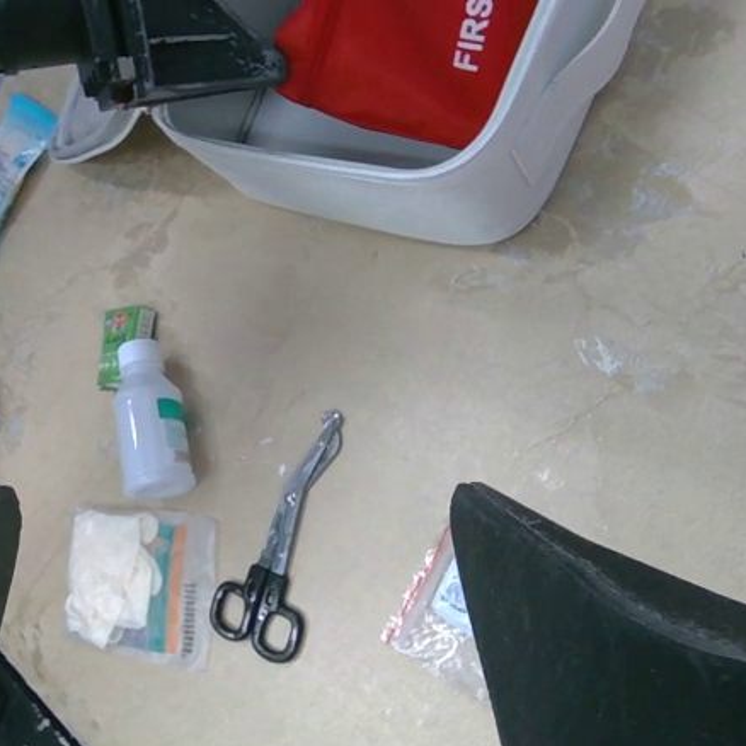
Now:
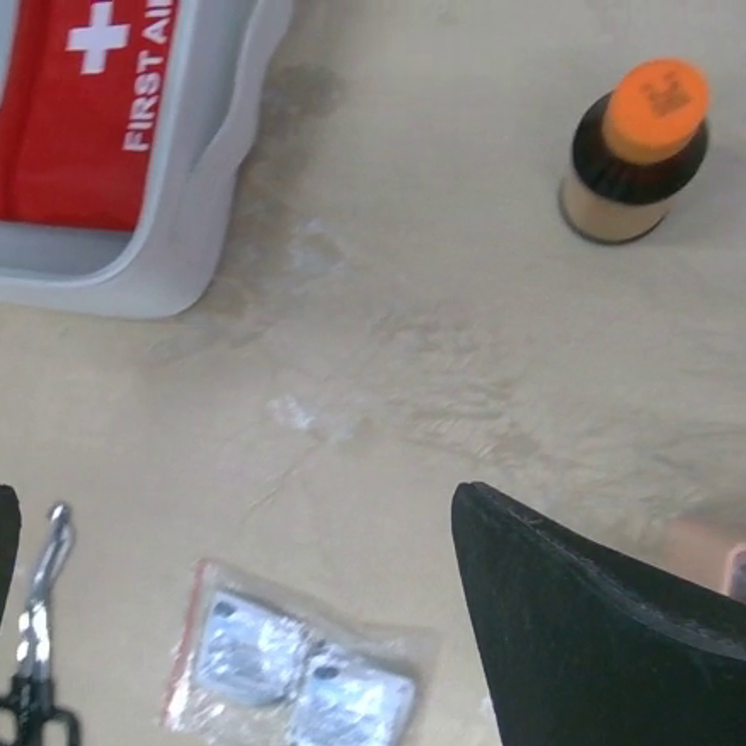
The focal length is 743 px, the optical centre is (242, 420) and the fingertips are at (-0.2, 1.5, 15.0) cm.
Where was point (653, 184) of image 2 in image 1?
out of view
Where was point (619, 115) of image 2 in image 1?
out of view
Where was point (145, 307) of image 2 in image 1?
[464, 230]
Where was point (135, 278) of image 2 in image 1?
[469, 180]
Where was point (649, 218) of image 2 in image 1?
out of view
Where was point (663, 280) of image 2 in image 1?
out of view
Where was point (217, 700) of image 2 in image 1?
[448, 631]
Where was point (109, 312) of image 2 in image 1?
[425, 235]
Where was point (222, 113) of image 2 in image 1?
[591, 31]
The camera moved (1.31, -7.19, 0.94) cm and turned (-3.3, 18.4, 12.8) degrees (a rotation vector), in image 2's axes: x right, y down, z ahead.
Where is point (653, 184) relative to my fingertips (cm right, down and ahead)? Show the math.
Match in image 1: out of view, so can't triangulate
Depth by eye ≈ 25.9 cm
Right of the camera ≈ 14.5 cm
Down from the camera ≈ -8.3 cm
From the fingertips = (right, down, depth) − fingertips = (14.5, -8.3, 25.9) − (-0.2, 1.5, 15.0) = (14.7, -9.8, 10.9) cm
Is that point where the fingertips would close? no
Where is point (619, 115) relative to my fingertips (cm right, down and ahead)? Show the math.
Match in image 1: out of view, so can't triangulate
Depth by eye ≈ 23.7 cm
Right of the camera ≈ 12.2 cm
Down from the camera ≈ -9.9 cm
From the fingertips = (right, down, depth) − fingertips = (12.2, -9.9, 23.7) − (-0.2, 1.5, 15.0) = (12.4, -11.4, 8.7) cm
Is that point where the fingertips would close? no
